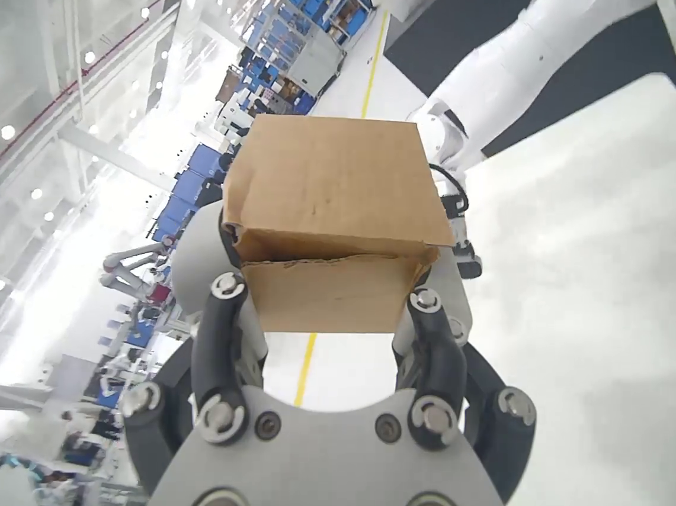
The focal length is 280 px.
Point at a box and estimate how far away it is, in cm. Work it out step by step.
Position in the image: (335, 215)
Edge pixels: (224, 222), (449, 226)
Size in the image = sqrt((449 - 224)^2 + (226 - 222)^2) = 225 px
True size: about 7.8 cm
Distance from the camera = focal length * true size / size in the image = 280 * 7.8 / 225 = 9.7 cm
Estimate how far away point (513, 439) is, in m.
0.065
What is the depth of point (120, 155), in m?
6.518
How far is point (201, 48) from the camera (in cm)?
743.4
